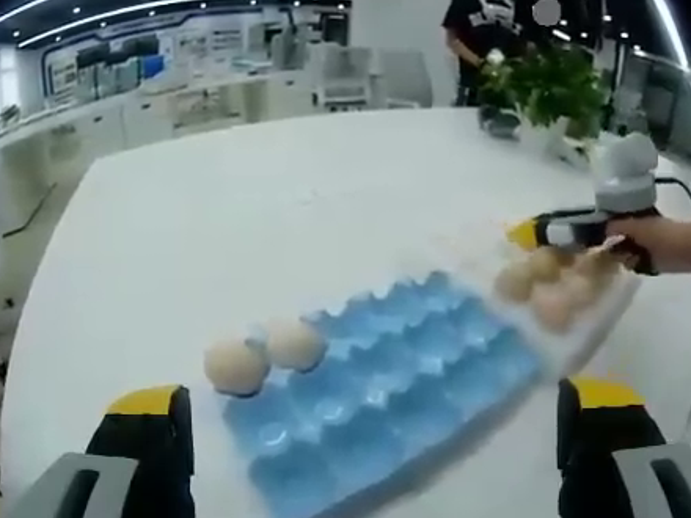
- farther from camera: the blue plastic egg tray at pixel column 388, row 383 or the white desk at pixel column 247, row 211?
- The more distant is the white desk.
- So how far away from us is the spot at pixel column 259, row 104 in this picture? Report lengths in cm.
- I'd estimate 255.4 cm.
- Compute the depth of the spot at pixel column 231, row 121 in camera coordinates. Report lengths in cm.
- That's 255.7 cm.
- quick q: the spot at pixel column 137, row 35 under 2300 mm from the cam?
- no
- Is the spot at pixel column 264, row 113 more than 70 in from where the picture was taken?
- yes
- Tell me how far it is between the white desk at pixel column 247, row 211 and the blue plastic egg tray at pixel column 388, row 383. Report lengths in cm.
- Roughly 37.0 cm.
